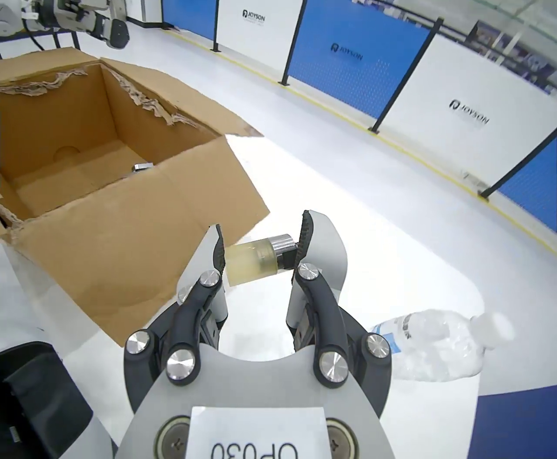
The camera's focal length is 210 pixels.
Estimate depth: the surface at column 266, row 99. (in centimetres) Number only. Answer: 229.4
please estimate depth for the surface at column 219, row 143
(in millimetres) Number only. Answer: 271
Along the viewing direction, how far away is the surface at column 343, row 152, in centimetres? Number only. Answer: 194.6
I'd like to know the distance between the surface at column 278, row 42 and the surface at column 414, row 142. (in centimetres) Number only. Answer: 208.6
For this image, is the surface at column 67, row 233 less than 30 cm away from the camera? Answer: yes
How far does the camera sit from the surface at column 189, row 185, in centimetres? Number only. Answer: 22.9
